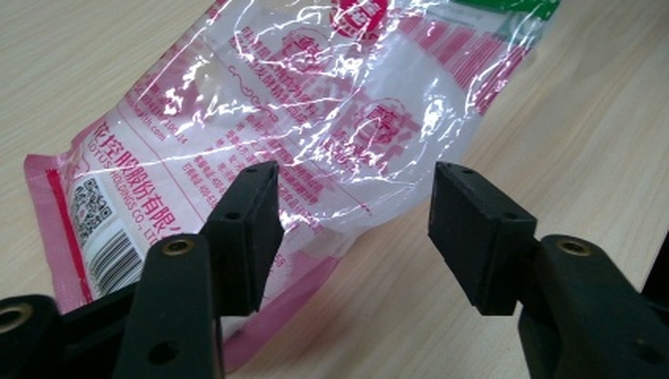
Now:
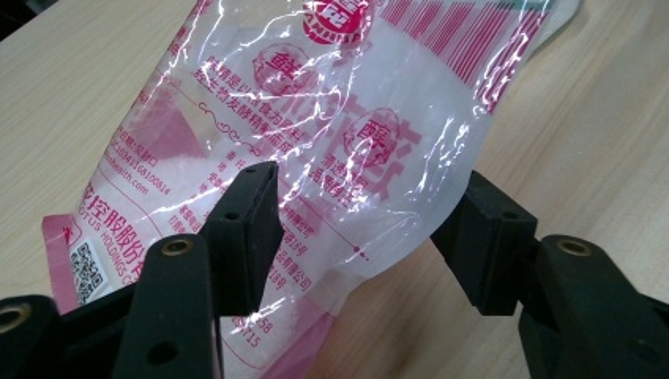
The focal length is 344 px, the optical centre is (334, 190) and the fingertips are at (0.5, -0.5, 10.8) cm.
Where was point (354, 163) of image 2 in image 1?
[361, 139]
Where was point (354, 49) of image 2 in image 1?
[369, 46]
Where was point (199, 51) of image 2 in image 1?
[236, 20]
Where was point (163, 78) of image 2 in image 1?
[196, 36]
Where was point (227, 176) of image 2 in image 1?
[244, 135]
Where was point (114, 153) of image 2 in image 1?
[136, 98]
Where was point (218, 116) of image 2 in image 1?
[244, 80]
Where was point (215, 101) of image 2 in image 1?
[244, 67]
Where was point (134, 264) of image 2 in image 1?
[145, 200]
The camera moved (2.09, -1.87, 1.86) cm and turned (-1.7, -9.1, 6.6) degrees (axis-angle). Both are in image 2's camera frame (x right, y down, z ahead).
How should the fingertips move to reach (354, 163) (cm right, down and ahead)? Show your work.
In image 1: (361, 139)
Lens distortion: small
Without the rotation = (361, 139) rotated by (1.7, 9.1, -6.6) degrees = (410, 121)
Parallax in x = 410 - 354 = 56 px
Pixels from centre = 410 - 334 = 76 px
Depth = (focal length * move right - pixels from centre * move ahead) / parallax = (344 * 2.09 - 76 * 1.86) / 56 = (718.96 - 141.36) / 56 = 577.6 / 56 = 10.3 cm
Right of the camera = (x - centre x) * depth / focal length = (354 - 334) * 10.3 / 344 = 0.6 cm
Down from the camera = (y - centre y) * depth / focal length = (163 - 190) * 10.3 / 344 = -0.8 cm
From the fingertips = (right, down, depth) - fingertips = (0.6, -0.8, 10.3) - (0.5, -0.5, 10.8) = (0.1, -0.3, -0.5) cm
Is that point where the fingertips would close? yes
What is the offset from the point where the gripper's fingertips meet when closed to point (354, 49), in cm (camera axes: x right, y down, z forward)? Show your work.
In image 1: (369, 46)
Lens distortion: small
Without the rotation = (369, 46) rotated by (1.7, 9.1, -6.6) degrees = (408, 24)
Parallax in x = 408 - 354 = 54 px
Pixels from centre = 408 - 334 = 74 px
Depth = (focal length * move right - pixels from centre * move ahead) / parallax = (344 * 2.09 - 74 * 1.86) / 54 = (718.96 - 137.64) / 54 = 581.32 / 54 = 10.8 cm
Right of the camera = (x - centre x) * depth / focal length = (354 - 334) * 10.8 / 344 = 0.6 cm
Down from the camera = (y - centre y) * depth / focal length = (49 - 190) * 10.8 / 344 = -4.4 cm
From the fingertips = (right, down, depth) - fingertips = (0.6, -4.4, 10.8) - (0.5, -0.5, 10.8) = (0.1, -3.9, 0.0) cm
Is that point where the fingertips would close? no
